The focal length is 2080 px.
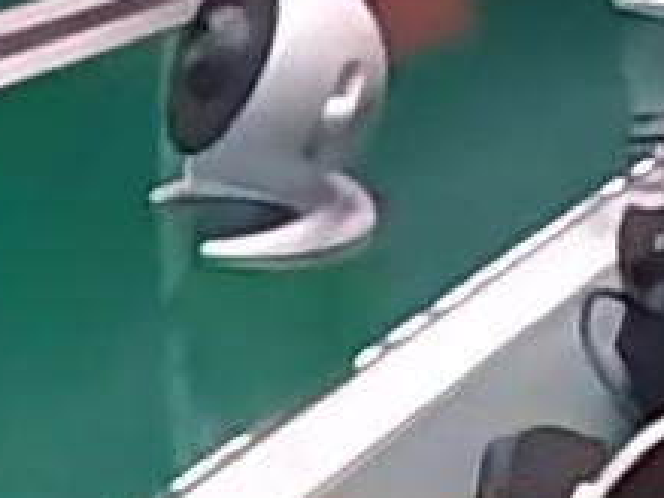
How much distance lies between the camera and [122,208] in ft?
3.937

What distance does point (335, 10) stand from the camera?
1004mm

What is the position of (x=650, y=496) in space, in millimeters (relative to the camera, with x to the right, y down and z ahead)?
(80, 62, 530)

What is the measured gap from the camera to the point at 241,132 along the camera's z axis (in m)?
0.974

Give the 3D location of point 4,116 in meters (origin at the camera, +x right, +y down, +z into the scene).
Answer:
(-0.194, -0.078, 1.221)

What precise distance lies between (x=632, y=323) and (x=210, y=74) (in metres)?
0.265

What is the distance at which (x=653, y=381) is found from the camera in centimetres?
86.1

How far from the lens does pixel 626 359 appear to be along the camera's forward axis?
2.802 feet

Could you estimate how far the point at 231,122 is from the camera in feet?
3.236

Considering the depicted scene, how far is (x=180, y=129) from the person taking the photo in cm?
103.7

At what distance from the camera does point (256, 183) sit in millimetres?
1051

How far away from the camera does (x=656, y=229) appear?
94.6 centimetres

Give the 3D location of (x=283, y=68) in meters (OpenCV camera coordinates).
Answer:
(-0.023, -0.084, 0.964)
